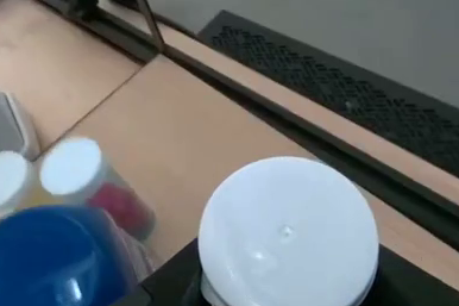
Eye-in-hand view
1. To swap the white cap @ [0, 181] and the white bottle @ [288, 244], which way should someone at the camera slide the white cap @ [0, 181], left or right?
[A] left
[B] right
[B]
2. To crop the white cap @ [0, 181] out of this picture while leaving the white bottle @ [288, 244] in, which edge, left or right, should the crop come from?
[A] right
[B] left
[B]
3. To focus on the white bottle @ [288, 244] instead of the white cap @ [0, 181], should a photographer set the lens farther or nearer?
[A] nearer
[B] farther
[A]
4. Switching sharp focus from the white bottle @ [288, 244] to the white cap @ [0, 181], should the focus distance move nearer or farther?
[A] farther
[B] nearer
[A]
